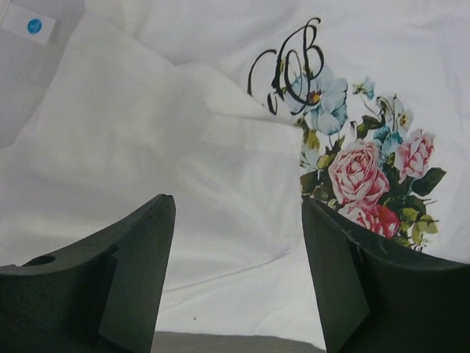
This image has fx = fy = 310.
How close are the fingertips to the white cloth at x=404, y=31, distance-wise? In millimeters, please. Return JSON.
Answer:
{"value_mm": 241}
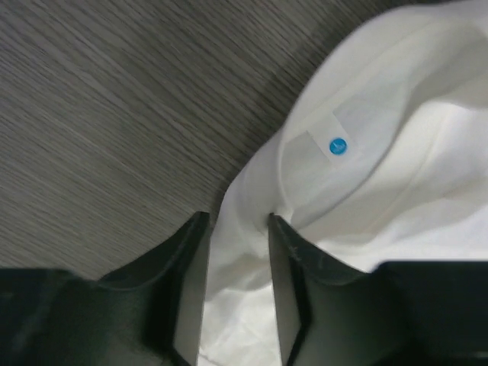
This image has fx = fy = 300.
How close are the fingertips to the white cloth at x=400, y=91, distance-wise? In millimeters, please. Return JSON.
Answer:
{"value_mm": 102}
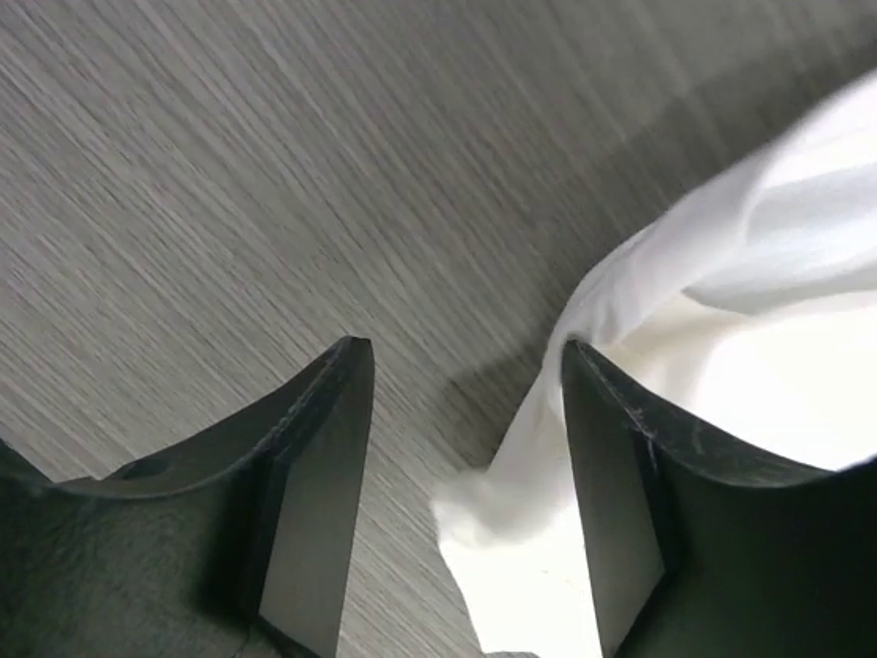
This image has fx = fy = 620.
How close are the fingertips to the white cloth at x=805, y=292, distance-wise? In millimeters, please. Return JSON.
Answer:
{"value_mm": 93}
